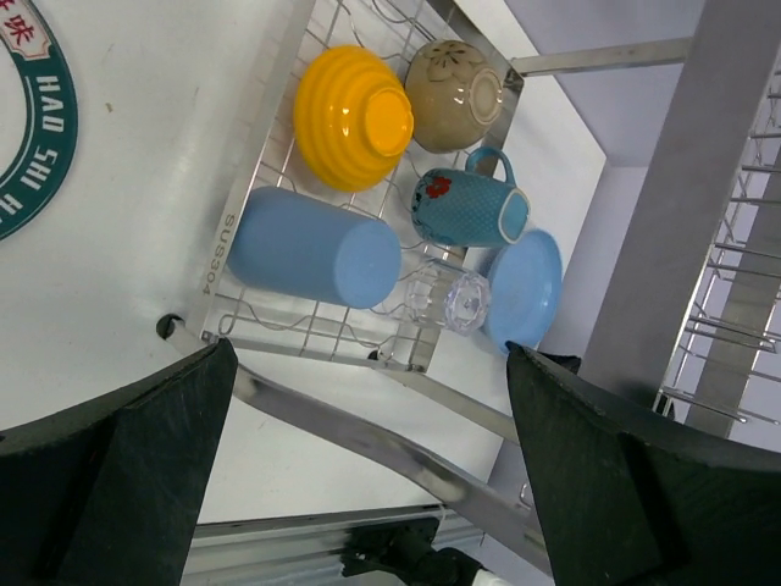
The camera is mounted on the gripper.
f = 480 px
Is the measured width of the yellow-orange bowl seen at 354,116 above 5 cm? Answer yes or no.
yes

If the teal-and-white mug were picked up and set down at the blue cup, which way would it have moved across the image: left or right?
left

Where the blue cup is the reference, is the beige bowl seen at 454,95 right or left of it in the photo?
right

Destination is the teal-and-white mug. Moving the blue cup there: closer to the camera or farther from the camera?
farther

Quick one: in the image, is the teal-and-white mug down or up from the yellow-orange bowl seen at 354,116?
down

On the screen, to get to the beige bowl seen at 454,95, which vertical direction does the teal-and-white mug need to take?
up

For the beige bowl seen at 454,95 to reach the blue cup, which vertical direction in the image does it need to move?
down

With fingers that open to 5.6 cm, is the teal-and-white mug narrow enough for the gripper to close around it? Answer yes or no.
no

